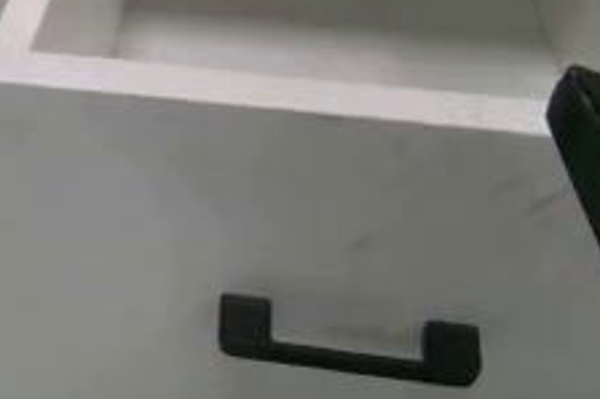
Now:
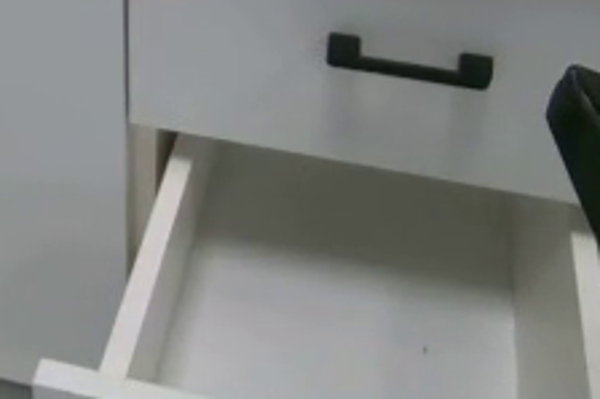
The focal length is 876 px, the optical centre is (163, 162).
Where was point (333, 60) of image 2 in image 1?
out of view
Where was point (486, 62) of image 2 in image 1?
out of view
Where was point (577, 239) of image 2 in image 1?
out of view
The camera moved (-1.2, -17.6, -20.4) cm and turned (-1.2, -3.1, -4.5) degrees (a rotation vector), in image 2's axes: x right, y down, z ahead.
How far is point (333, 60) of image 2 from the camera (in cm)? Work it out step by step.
Same point in image 1: out of view, so can't triangulate
Estimated depth ≈ 55.0 cm
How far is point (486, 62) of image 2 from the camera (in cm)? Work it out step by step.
Same point in image 1: out of view, so can't triangulate
Estimated depth ≈ 53.9 cm
